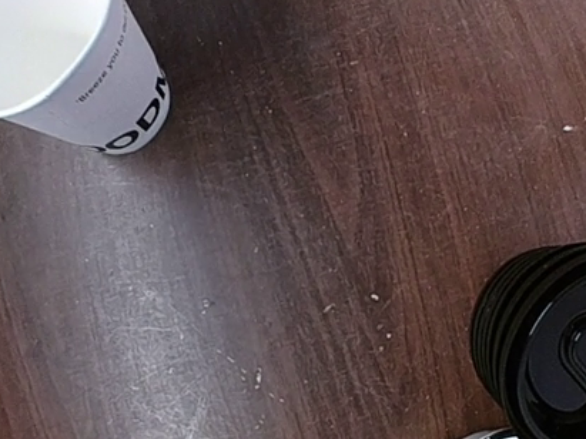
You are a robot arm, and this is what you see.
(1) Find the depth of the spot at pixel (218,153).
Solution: 269mm.
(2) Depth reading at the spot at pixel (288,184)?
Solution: 262mm.
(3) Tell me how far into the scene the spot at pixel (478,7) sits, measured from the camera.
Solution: 267mm.
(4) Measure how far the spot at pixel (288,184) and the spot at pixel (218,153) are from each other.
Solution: 44mm.
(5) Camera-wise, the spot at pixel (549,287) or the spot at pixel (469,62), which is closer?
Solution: The spot at pixel (549,287).
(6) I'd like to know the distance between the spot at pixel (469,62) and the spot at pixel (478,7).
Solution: 41mm.
